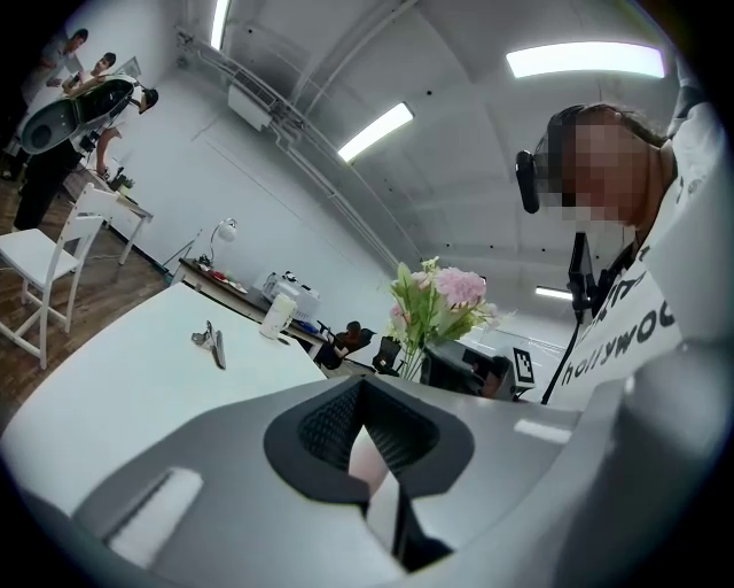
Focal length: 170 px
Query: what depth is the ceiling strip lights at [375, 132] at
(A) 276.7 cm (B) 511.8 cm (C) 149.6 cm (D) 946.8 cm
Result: C
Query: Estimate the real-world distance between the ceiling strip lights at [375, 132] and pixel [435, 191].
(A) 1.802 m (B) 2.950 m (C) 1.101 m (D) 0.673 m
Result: A
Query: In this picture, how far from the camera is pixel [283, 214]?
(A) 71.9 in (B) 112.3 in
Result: B
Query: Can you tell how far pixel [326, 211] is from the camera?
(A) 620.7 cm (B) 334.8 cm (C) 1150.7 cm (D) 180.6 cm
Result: B
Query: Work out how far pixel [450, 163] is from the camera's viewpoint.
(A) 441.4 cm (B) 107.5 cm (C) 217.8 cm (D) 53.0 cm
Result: C
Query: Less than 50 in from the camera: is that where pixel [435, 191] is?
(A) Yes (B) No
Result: B
